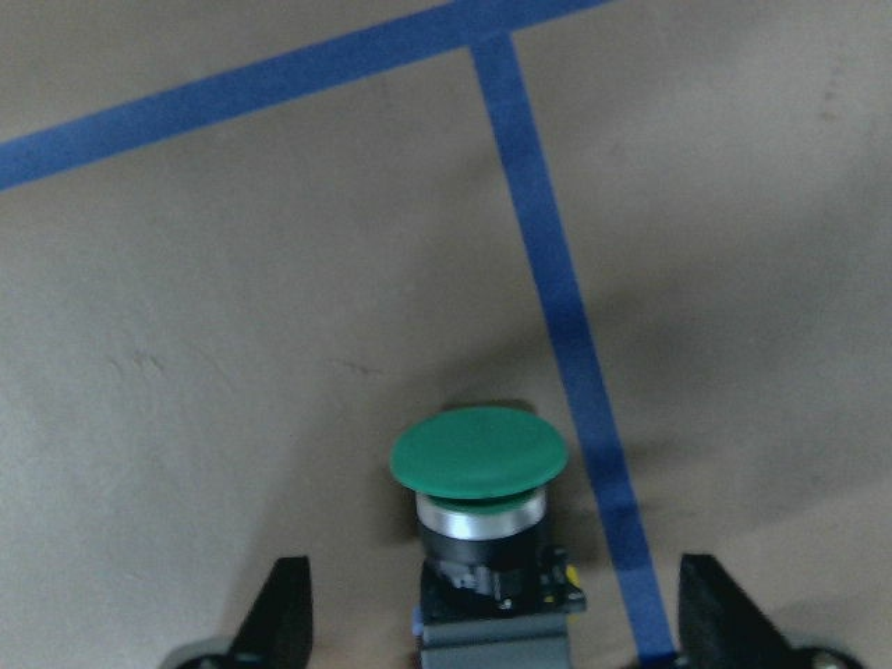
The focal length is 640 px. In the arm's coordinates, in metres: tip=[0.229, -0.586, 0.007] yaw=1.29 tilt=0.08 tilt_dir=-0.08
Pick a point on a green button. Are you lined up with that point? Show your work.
Green button: pixel (481, 452)
Spot straight below the gripper: (499, 568)
Gap right in the image ≈ -0.005 m
Gap up in the image ≈ 0.036 m
Image right, in the arm's axes = (cos(yaw), sin(yaw)) = (cos(1.29), sin(1.29)) = (0.277, 0.961)
Image up, in the arm's axes = (-sin(yaw), cos(yaw)) = (-0.961, 0.277)
Move = gap right * image right + gap up * image up = -0.005 * (0.277, 0.961) + 0.036 * (-0.961, 0.277) = (-0.036, 0.005) m
Target = tip + move = (0.229, -0.586) + (-0.036, 0.005) = (0.193, -0.581) m
Distance to move = sqrt((-0.036)^2 + 0.005^2) = 0.036 m
Lined up (within 0.02 m)? 0.036 >= 0.02, so no
